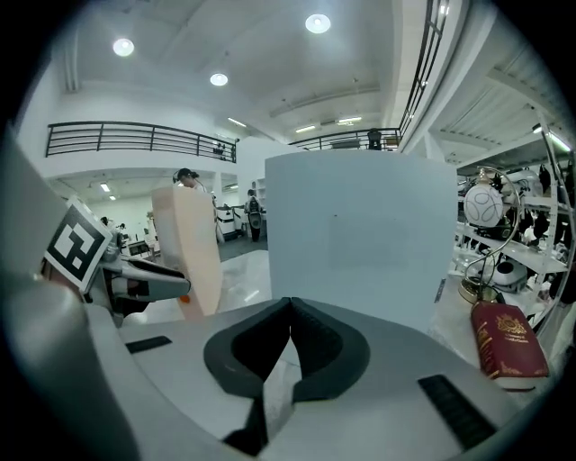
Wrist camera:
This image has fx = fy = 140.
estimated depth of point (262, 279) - 1.6ft
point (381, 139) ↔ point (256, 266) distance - 18.7ft
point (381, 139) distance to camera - 12.1ft
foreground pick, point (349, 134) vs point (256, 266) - Point (256, 266)
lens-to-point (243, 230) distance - 14.4ft
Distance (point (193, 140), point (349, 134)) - 18.0ft
